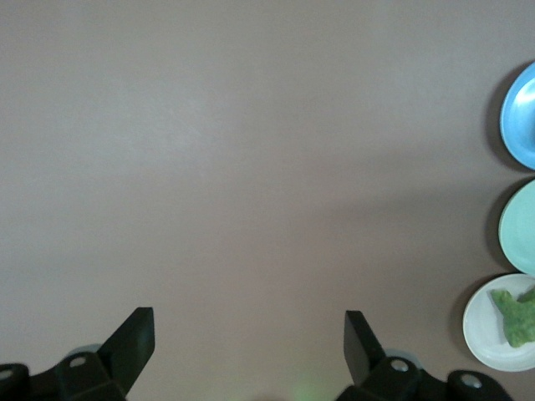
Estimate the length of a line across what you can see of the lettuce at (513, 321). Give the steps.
Physical size: about 9.4 cm
Endpoints: (513, 296), (515, 347)
Size in the image = sqrt((515 - 513)^2 + (347 - 296)^2) = 51 px
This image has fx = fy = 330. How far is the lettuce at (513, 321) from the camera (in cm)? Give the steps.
Depth = focal length * physical size / size in the image = 330 * 9.4 / 51 = 60.8 cm
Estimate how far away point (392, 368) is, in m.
0.103
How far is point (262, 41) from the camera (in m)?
0.552
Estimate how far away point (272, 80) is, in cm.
56.4
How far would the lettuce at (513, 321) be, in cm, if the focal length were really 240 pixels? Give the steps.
Depth = focal length * physical size / size in the image = 240 * 9.4 / 51 = 44.2 cm
